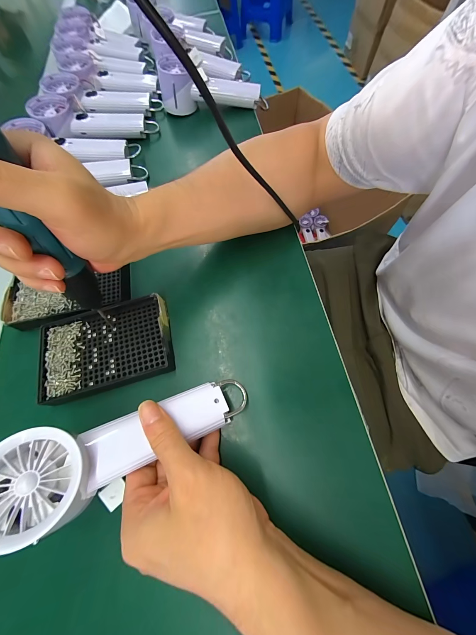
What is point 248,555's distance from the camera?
0.139m

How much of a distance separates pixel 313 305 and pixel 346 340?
16.7 centimetres

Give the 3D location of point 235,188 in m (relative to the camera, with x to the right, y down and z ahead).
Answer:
(-0.004, -0.128, 0.228)

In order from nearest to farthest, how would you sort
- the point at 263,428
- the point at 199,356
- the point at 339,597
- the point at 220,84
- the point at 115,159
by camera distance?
1. the point at 339,597
2. the point at 263,428
3. the point at 199,356
4. the point at 115,159
5. the point at 220,84

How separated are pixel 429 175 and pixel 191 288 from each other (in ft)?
0.877

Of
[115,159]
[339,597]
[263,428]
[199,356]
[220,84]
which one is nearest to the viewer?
[339,597]

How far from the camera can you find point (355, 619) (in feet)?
0.481

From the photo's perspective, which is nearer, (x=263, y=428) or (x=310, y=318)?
(x=263, y=428)

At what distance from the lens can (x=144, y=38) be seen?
1.697 feet

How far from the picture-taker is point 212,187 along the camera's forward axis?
8.52 inches

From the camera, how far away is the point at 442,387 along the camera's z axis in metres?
0.296

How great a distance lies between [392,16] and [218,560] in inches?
92.12

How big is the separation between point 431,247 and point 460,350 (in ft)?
0.387

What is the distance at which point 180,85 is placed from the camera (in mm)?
380

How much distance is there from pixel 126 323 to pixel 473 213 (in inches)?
13.87

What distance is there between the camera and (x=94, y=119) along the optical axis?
1.251 ft

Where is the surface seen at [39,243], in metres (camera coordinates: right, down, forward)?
(-0.131, -0.049, 0.150)

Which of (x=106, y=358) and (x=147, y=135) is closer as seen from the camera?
(x=106, y=358)

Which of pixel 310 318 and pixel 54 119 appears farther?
pixel 54 119

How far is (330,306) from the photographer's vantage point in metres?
0.422

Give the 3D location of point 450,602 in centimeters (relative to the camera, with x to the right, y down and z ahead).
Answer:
(49.2, 66.1, 58.8)

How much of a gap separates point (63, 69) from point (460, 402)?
780 millimetres

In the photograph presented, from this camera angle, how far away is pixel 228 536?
141 mm
